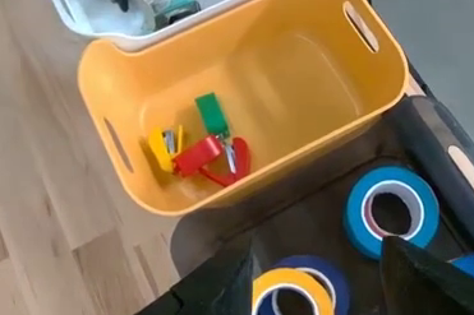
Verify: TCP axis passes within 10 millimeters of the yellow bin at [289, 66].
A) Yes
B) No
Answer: B
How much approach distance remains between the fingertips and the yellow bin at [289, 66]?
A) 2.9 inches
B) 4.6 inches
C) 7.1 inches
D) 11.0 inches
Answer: D
